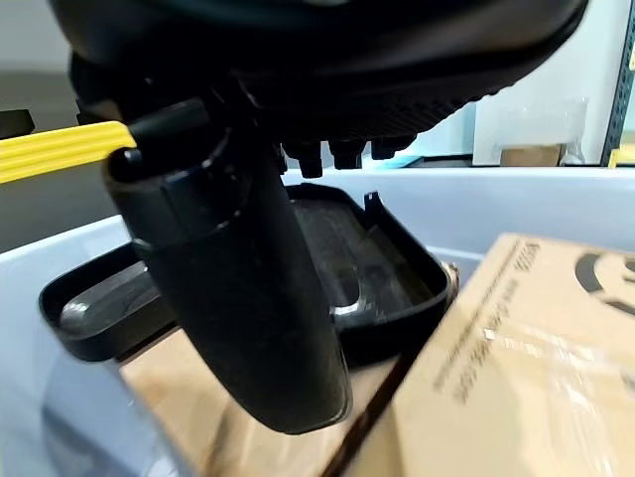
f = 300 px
Question: The spot at pixel (178, 315) — depth (m)? Use a full sentence.
Answer: Measured from the camera, the spot at pixel (178, 315) is 0.067 meters away.

Question: I need the actual distance from the spot at pixel (263, 375) to the spot at pixel (476, 434), not the on-screen one. (Unit: m) Use a full sentence.
Answer: The spot at pixel (263, 375) and the spot at pixel (476, 434) sit about 0.095 meters from each other.

Question: Tell me how far into the scene the spot at pixel (263, 375) sits, measured from the camera. (Unit: m) Use a full sentence.
Answer: The spot at pixel (263, 375) has a depth from the camera of 0.075 meters.

